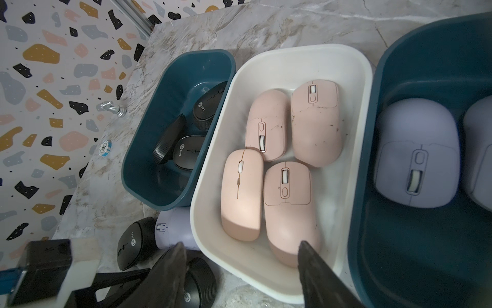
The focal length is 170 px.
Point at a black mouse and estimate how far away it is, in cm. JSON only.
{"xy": [205, 106], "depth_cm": 29.6}
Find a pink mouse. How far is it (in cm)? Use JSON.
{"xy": [287, 188], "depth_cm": 19.4}
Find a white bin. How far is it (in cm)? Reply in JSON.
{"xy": [280, 68], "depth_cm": 24.0}
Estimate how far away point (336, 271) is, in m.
0.130
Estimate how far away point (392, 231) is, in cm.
16.8
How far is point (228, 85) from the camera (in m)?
0.240
